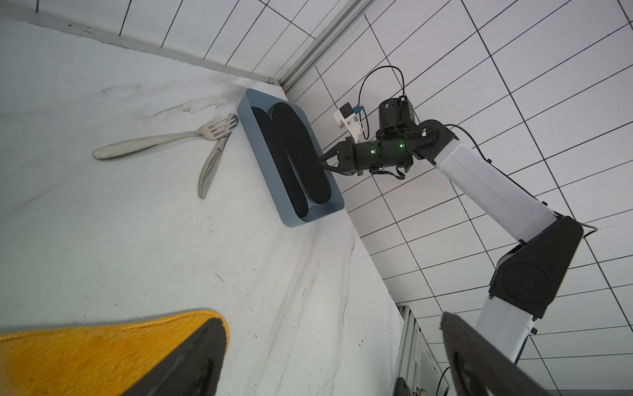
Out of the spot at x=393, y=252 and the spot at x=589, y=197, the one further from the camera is the spot at x=393, y=252.
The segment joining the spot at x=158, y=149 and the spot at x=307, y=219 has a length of 247 mm.
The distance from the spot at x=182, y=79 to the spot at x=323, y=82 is 351 mm.
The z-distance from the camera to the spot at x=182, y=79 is 360 mm.
